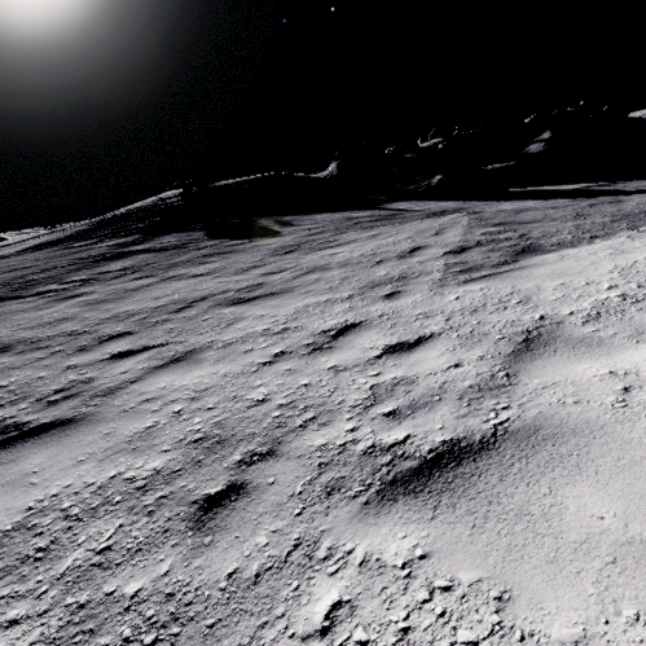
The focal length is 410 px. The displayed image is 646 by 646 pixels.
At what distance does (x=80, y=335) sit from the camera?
7230 mm

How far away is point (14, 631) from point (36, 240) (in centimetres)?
2573

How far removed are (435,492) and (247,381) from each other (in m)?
2.50

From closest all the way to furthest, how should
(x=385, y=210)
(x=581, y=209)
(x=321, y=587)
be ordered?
(x=321, y=587) < (x=581, y=209) < (x=385, y=210)

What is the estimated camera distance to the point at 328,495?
2.45m

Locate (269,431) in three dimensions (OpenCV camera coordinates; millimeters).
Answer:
(-408, 834, 3247)

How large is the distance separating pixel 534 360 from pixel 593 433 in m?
1.13

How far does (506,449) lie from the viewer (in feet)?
7.44

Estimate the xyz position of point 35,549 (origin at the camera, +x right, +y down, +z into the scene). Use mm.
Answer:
(-1754, 1378, 2620)

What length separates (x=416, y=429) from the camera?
275 centimetres

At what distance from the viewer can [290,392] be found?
380cm

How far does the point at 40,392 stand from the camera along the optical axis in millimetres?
5223

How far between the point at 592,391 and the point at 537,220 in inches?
302

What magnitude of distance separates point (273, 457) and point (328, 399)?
0.77m

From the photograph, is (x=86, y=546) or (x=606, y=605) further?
(x=86, y=546)

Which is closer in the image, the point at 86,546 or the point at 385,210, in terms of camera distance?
the point at 86,546

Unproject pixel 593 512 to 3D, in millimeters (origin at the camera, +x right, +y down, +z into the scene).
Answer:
(1136, 789, 1757)

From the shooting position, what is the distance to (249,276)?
9511 mm

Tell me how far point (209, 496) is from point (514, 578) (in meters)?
1.82

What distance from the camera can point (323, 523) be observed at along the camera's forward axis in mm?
2252

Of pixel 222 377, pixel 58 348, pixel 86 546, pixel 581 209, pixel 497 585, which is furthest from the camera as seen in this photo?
pixel 581 209

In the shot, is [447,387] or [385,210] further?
[385,210]

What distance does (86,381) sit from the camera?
17.6ft
